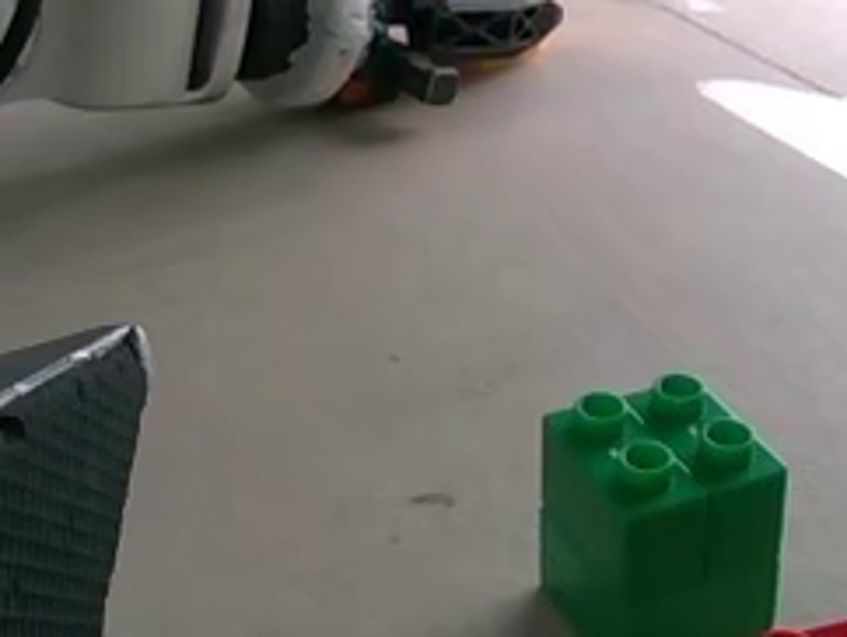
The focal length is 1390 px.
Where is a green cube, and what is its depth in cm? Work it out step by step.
Position in the image: (659, 491)
Edge pixels: (544, 531), (778, 531)
Span in pixels = 778 − 544 = 234 px
Real span ≈ 4.1 cm
Depth = focal length × real span ÷ span in pixels = 1390 × 4.1 ÷ 234 = 24.4 cm
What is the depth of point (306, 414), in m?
0.30
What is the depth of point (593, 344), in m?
0.33
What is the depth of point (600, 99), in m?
0.47
